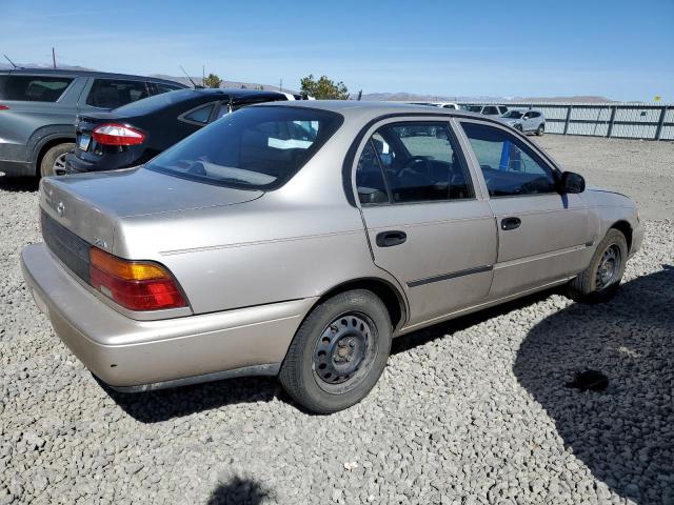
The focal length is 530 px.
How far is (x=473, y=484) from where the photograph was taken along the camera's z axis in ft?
8.20

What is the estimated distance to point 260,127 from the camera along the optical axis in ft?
10.8

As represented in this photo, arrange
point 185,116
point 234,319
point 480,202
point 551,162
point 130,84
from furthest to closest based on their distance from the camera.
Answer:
point 130,84, point 185,116, point 551,162, point 480,202, point 234,319

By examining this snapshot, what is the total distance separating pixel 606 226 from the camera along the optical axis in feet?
14.5

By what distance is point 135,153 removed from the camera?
5988 mm

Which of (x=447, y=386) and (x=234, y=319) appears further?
(x=447, y=386)

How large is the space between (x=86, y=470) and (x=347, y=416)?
1.33 m

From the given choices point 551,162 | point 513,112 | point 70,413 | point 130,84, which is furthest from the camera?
point 513,112

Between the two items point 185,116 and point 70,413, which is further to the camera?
point 185,116

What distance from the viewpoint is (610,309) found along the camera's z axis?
4.63 metres

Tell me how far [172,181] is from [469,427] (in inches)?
83.2

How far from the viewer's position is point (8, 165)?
745 cm

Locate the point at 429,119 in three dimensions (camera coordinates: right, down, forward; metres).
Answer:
(0.59, -0.85, 3.41)

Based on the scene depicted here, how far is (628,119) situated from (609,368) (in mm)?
29538

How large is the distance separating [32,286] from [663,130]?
3070 cm

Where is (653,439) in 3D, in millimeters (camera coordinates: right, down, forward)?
(1684, 995, 2834)

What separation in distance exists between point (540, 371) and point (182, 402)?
7.52 ft

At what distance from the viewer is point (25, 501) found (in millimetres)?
2273

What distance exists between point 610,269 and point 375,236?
2.99 m

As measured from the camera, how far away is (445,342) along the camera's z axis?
3.89 metres

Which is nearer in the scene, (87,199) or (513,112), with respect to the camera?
(87,199)

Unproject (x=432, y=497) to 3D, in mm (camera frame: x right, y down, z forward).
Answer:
(431, 1108, 2410)

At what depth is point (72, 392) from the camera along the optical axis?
3055mm
